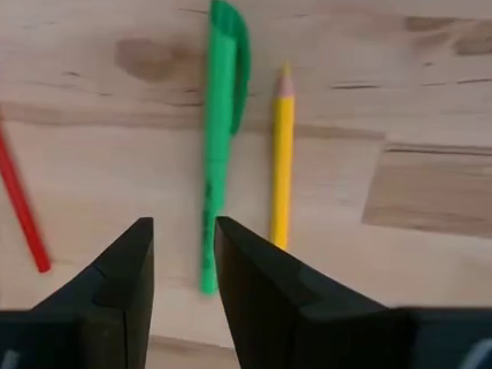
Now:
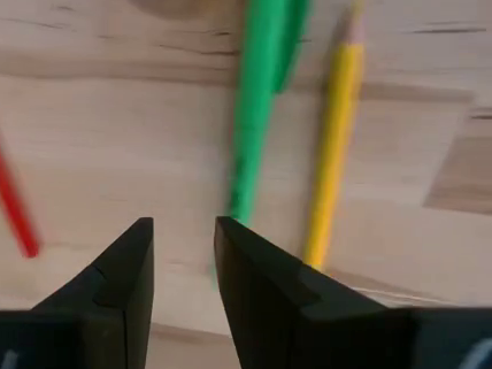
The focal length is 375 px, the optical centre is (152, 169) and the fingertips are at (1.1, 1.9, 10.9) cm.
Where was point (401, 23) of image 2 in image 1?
[321, 80]
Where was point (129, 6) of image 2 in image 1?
[121, 72]
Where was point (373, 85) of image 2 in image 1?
[306, 126]
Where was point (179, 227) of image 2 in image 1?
[165, 245]
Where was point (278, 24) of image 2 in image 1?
[229, 82]
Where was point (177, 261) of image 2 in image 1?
[165, 275]
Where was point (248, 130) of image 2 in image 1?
[214, 162]
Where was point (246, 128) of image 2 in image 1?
[212, 160]
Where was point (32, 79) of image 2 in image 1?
[49, 126]
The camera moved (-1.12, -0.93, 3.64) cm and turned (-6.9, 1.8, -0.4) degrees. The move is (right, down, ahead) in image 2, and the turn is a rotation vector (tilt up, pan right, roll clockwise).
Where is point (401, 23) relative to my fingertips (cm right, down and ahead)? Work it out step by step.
Match in image 1: (321, 80)
Lens distortion: small
With the camera's turn undone = (321, 80) rotated by (6.9, -1.8, 0.4) degrees = (314, 33)
Disparity in x = 314 − 401 = -87 px
Pixels from centre = 314 − 152 = 162 px
Depth = (focal length × move right − pixels from centre × move ahead) / disparity = (375 × (-1.12) − 162 × 3.64) / (-87) = (-420 − 589.68) / (-87) = -1009.68 / (-87) = 11.6 cm
Right of the camera = (x − centre x) × depth / focal length = (401 − 152) × 11.6 / 375 = 7.7 cm
Down from the camera = (y − centre y) × depth / focal length = (23 − 169) × 11.6 / 375 = -4.5 cm
Offset = (right, down, depth) − fingertips = (7.7, -4.5, 11.6) − (1.1, 1.9, 10.9) = (6.6, -6.4, 0.7) cm
Between the fingers? no
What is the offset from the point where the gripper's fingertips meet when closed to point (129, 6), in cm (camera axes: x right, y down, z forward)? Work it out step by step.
Match in image 1: (121, 72)
Lens distortion: small
With the camera's turn undone = (121, 72) rotated by (6.9, -1.8, 0.4) degrees = (108, 21)
Disparity in x = 108 − 129 = -21 px
Pixels from centre = 108 − 152 = -44 px
Depth = (focal length × move right − pixels from centre × move ahead) / disparity = (375 × (-1.12) − (-44) × 3.64) / (-21) = (-420 − (-160.16)) / (-21) = -259.84 / (-21) = 12.4 cm
Right of the camera = (x − centre x) × depth / focal length = (129 − 152) × 12.4 / 375 = -0.8 cm
Down from the camera = (y − centre y) × depth / focal length = (6 − 169) × 12.4 / 375 = -5.4 cm
Offset = (right, down, depth) − fingertips = (-0.8, -5.4, 12.4) − (1.1, 1.9, 10.9) = (-1.9, -7.3, 1.5) cm
Between the fingers? no
